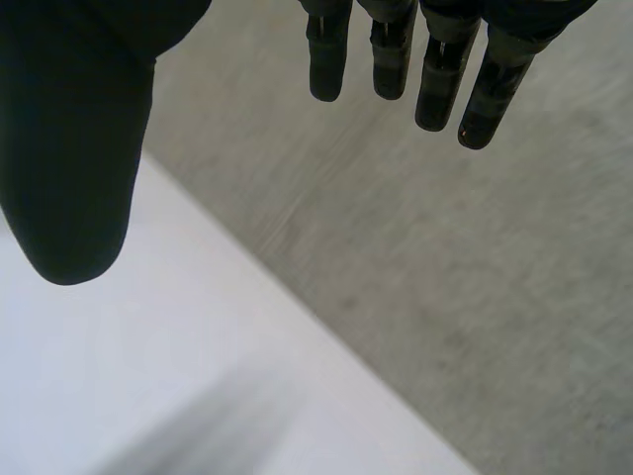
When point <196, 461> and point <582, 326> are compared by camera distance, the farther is point <582, 326>.
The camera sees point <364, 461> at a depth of 52.3 centimetres.
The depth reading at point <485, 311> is 67.3 centimetres.
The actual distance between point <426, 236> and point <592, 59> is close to 36.6 centimetres.
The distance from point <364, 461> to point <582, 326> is 40.9 centimetres.
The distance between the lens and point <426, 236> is 69.8 centimetres.
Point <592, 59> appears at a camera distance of 58.8 centimetres.
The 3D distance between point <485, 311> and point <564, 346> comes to 13.1 centimetres.
